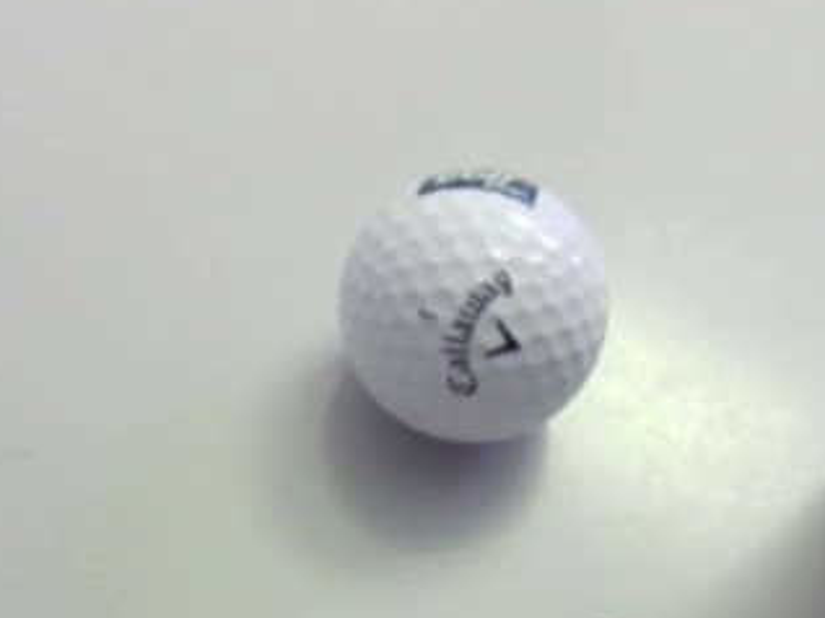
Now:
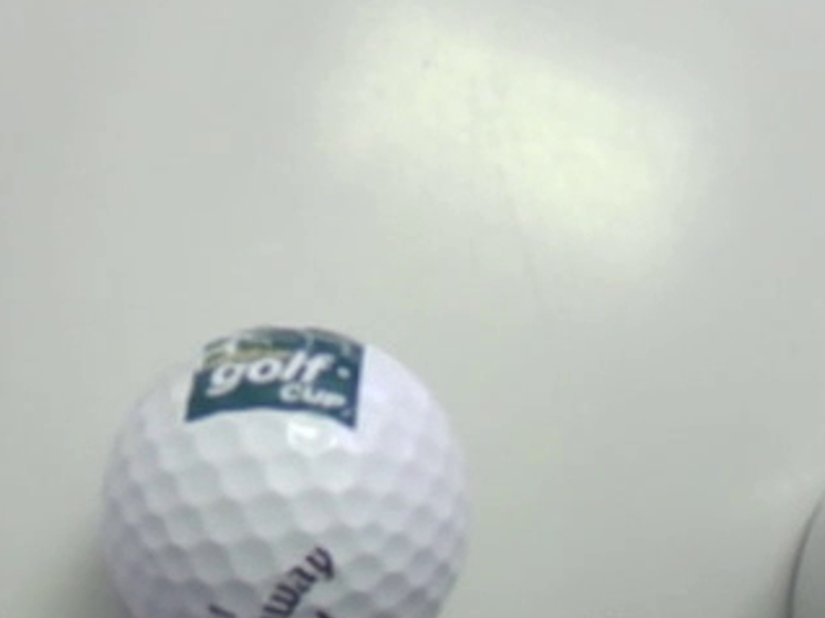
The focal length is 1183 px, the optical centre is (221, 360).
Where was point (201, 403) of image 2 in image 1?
[428, 187]
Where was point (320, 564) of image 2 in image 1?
[502, 282]
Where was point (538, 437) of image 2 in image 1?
[660, 340]
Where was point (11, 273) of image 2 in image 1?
[278, 178]
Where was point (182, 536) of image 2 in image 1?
[405, 260]
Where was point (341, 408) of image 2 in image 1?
[522, 196]
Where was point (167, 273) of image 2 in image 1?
[393, 195]
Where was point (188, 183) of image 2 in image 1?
[415, 143]
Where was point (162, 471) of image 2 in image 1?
[395, 222]
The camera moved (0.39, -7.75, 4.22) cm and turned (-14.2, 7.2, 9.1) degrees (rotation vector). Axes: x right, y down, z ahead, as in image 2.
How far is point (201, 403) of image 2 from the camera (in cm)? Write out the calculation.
Same point in image 1: (428, 187)
Lens distortion: small
With the camera's turn undone = (428, 187) rotated by (14.2, -7.2, -9.1) degrees = (231, -147)
Disparity in y = -147 - 403 = -550 px
Pixels from centre = -147 - 360 = -507 px
Depth = (focal length * move down - pixels from centre * move ahead) / disparity = (1183 * (-7.75) - (-507) * 4.22) / (-550) = (-9168.25 - (-2139.54)) / (-550) = -7028.71 / (-550) = 12.8 cm
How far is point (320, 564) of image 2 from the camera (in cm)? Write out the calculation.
Same point in image 1: (502, 282)
Lens distortion: small
With the camera's turn undone = (502, 282) rotated by (14.2, -7.2, -9.1) degrees = (319, -52)
Disparity in y = -52 - 564 = -616 px
Pixels from centre = -52 - 360 = -412 px
Depth = (focal length * move down - pixels from centre * move ahead) / disparity = (1183 * (-7.75) - (-412) * 4.22) / (-616) = (-9168.25 - (-1738.64)) / (-616) = -7429.61 / (-616) = 12.1 cm
